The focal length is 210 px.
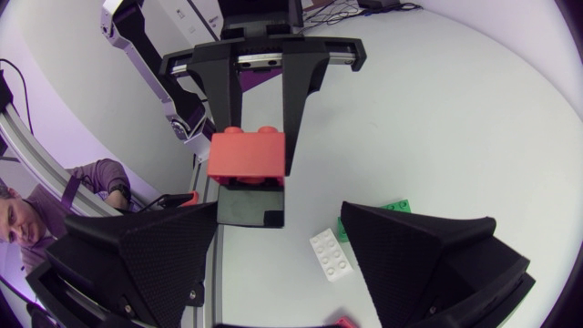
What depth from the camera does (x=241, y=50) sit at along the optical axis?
0.137 m

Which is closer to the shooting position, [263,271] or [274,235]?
[263,271]

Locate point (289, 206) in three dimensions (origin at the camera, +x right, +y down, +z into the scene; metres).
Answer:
(0.009, 0.084, 0.323)

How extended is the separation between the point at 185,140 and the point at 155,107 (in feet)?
4.548

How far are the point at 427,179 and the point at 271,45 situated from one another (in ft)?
0.852

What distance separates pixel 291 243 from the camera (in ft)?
0.915

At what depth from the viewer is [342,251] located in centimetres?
24.0

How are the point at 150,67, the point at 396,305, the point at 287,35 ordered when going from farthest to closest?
the point at 150,67, the point at 287,35, the point at 396,305

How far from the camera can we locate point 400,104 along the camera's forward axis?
345 millimetres

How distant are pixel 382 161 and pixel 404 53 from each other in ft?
1.178

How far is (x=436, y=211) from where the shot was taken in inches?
8.09

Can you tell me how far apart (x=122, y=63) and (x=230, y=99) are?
1.773 m

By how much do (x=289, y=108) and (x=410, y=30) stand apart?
0.683 meters

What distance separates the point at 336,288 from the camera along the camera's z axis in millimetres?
210

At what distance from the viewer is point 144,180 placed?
1183mm

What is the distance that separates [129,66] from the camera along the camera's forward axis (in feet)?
4.082

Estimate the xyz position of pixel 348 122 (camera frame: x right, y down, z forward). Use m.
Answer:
(0.123, -0.059, 0.379)

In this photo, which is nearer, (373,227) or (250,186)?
(373,227)

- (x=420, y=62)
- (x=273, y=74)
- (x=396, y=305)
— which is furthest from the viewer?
(x=273, y=74)

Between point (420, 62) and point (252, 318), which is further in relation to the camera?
point (420, 62)

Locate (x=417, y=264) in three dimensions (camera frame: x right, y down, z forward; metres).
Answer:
(0.038, 0.032, 0.044)

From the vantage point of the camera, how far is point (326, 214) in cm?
28.5

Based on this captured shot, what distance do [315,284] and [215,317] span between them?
16.3 cm
